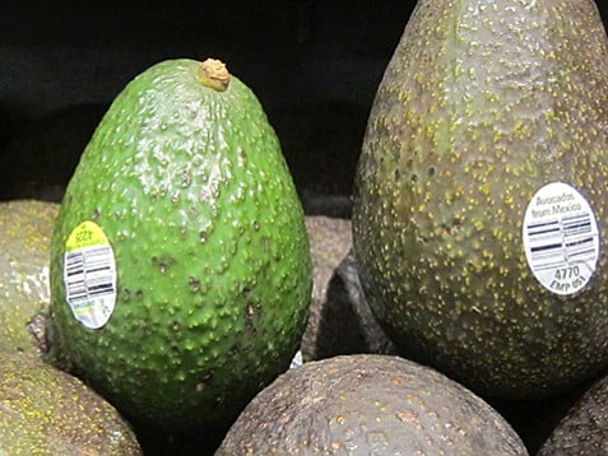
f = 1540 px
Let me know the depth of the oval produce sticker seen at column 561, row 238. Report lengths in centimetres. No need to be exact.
38
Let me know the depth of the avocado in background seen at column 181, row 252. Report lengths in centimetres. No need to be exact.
38
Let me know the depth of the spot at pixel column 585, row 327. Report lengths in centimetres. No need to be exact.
39
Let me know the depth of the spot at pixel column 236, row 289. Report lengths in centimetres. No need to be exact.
39
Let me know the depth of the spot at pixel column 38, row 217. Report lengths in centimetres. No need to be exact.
46
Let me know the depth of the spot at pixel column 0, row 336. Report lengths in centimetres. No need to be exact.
43
